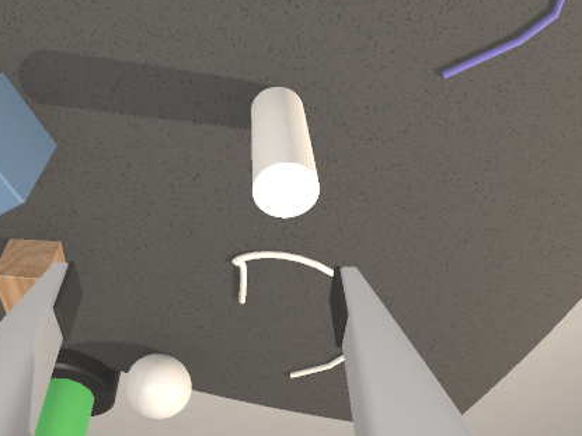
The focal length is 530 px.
For my depth test, please say which of the cube at (23,267) and the spot at pixel (91,16) is the farther object.
The cube at (23,267)
How far away from the viewer does the ball at (157,386) sit? Measure in m. Round it.
0.41 meters
Give the depth of the spot at pixel (143,422) relative to the camera. Measure in m. Round it.
2.04 meters
Which of the spot at pixel (255,309) and the cylinder at (282,154) is the camera farther from?
The spot at pixel (255,309)
Tell me how far into the scene the spot at pixel (265,310) sits, measured from the camera. Measure in m. Round it.
0.42 meters
